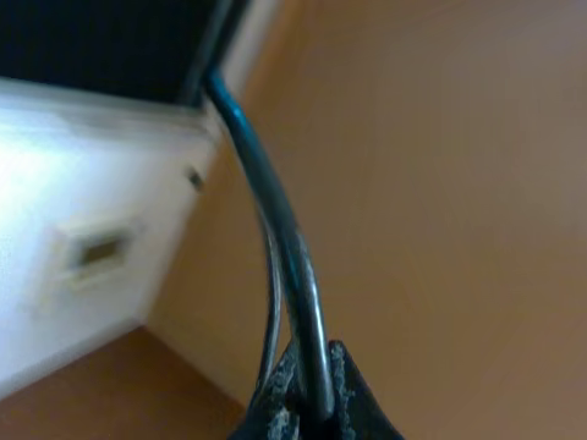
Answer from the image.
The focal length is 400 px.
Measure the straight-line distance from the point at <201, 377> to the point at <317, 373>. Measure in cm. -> It comes to 71.9 centimetres.
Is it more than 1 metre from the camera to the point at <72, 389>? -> nope
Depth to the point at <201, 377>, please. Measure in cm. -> It's about 72.0 centimetres away.
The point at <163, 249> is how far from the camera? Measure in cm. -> About 67.5 centimetres from the camera.
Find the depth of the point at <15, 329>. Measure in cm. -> Its depth is about 49.2 centimetres.
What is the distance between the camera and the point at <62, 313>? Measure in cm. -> The depth is 54.8 centimetres.
